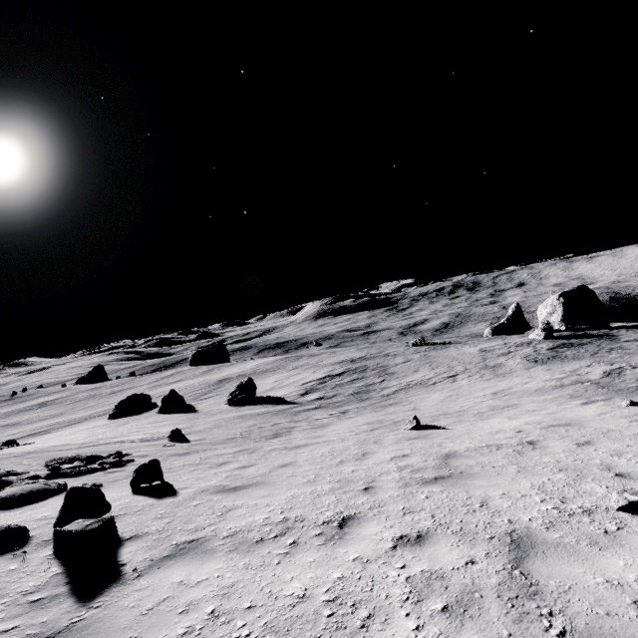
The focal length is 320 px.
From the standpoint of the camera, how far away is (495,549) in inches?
136

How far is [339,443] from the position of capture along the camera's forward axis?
1066 centimetres

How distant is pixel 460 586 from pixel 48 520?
6451 mm

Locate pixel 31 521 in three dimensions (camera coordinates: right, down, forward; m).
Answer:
(-4.88, 3.44, 5.41)

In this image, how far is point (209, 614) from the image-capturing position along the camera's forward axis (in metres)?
2.90

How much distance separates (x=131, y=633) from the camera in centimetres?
276

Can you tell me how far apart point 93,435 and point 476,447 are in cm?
2257

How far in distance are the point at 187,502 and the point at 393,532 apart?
4.00 m

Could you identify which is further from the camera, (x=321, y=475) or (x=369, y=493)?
(x=321, y=475)

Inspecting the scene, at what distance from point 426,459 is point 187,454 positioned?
27.4 ft

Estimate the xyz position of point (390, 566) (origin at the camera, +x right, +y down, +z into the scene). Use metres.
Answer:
(0.75, 2.60, 3.35)

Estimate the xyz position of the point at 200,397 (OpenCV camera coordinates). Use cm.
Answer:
(-1436, 951, 3878)

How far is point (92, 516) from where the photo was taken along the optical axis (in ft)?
16.0

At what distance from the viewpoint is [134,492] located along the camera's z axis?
6.92 meters

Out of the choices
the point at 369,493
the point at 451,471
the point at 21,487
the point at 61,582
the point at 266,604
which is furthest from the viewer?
the point at 21,487

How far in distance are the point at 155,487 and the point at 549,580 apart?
7418mm

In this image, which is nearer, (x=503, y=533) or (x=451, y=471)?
(x=503, y=533)

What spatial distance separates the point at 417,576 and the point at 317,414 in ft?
51.6

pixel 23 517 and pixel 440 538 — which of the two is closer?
pixel 440 538

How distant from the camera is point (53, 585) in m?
3.62

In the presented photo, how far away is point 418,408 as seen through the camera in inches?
645

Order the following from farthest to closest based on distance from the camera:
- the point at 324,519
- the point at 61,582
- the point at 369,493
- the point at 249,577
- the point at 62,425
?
the point at 62,425, the point at 369,493, the point at 324,519, the point at 61,582, the point at 249,577

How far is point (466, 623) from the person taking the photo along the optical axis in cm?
247
